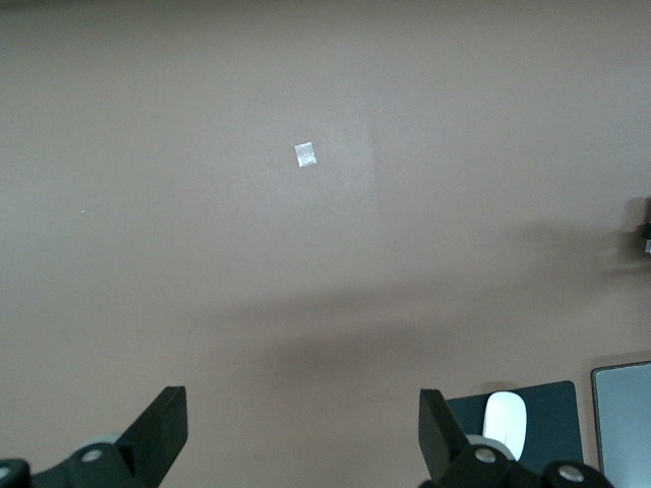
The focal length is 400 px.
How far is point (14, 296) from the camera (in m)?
0.562
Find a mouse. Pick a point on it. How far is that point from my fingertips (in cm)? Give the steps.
Where the fingertips would meet: pixel (303, 397), depth ~ 16.4 cm
Mouse: pixel (506, 420), depth ~ 56.3 cm
Ahead = object depth - fingertip depth = 56.3 - 16.4 = 39.9 cm
Right of the fingertips ~ 26.5 cm
Down from the fingertips ~ 18.5 cm
Distance = sqrt(ahead**2 + right**2 + down**2) = sqrt(39.9**2 + 26.5**2 + 18.5**2) = 51.3 cm
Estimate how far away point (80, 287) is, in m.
0.561
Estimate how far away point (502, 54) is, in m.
0.532
